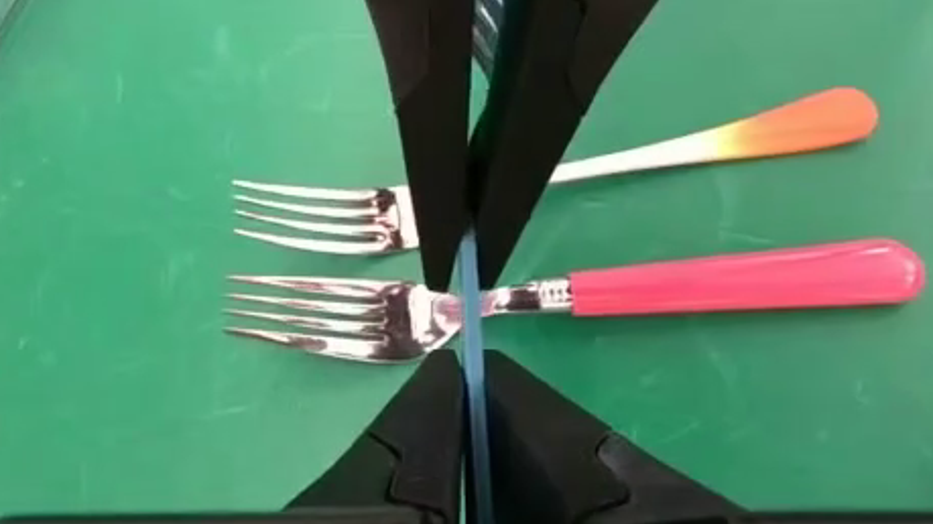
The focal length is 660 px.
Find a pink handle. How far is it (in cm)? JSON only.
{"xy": [868, 271], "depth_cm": 17.5}
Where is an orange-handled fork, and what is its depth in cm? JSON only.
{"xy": [362, 218], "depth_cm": 21.8}
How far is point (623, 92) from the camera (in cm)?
22.6
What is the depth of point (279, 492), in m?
0.180
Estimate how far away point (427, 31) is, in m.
0.087
